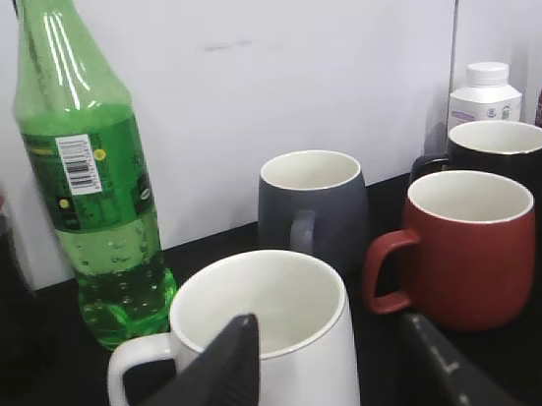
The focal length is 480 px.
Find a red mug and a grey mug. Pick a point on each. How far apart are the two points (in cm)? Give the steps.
Red mug: pixel (469, 251), depth ≈ 28.7 cm
Grey mug: pixel (313, 209), depth ≈ 33.8 cm
Gap in the image plane ≈ 9.6 cm
Depth gap = 33.8 - 28.7 = 5.1 cm
Total distance = sqrt(gap in the image plane^2 + depth gap^2) = sqrt(9.6^2 + 5.1^2) = 10.9 cm
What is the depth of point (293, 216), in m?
0.340
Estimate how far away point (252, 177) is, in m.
0.458
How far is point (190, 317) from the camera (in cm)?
22.6
